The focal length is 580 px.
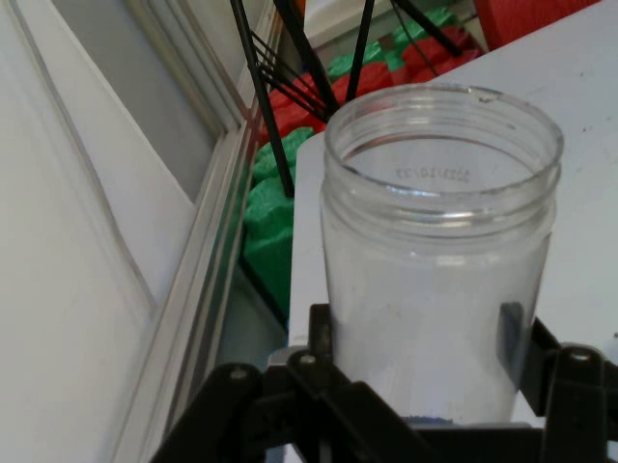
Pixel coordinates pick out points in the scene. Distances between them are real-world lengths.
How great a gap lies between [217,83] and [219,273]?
0.49m

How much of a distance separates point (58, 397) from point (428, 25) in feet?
2.43

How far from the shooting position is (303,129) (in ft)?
3.33

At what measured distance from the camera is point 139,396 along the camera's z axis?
0.55 meters

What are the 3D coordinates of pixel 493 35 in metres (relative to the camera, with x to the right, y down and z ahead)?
(0.271, -0.289, 0.864)

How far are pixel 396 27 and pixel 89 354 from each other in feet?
3.25

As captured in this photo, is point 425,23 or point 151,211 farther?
point 425,23

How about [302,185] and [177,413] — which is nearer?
[177,413]

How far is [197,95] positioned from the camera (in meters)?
1.09

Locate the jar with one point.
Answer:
(439, 251)

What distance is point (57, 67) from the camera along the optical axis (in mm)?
724

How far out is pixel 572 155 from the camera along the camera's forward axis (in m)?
0.52

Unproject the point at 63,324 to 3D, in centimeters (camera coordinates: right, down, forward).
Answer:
(-23.6, 9.0, 56.8)

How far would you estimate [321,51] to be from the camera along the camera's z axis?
1293mm

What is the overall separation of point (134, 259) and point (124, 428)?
23.5 cm

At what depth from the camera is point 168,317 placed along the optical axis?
64.6 centimetres

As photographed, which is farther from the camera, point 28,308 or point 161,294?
point 161,294

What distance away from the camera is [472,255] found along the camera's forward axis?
0.13m
